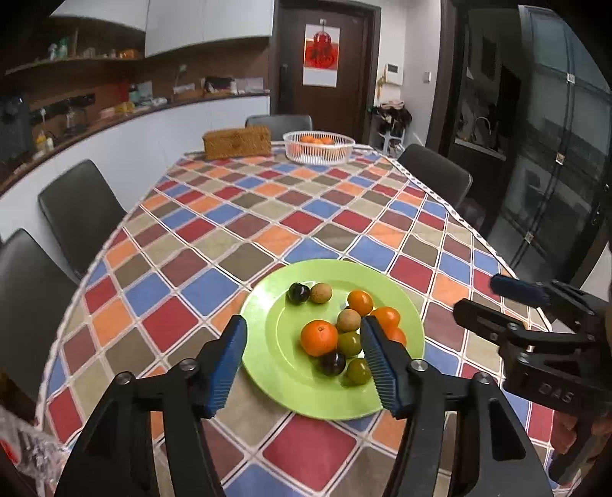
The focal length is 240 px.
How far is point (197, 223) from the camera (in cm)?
44.2
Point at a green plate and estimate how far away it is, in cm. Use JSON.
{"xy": [275, 359], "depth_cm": 22.8}
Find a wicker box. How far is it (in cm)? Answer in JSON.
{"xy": [251, 140], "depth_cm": 76.0}
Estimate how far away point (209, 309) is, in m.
0.286
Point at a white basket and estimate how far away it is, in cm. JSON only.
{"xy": [300, 152], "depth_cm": 73.3}
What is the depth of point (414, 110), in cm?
160.6
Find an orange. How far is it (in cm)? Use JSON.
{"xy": [319, 335], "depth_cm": 22.8}
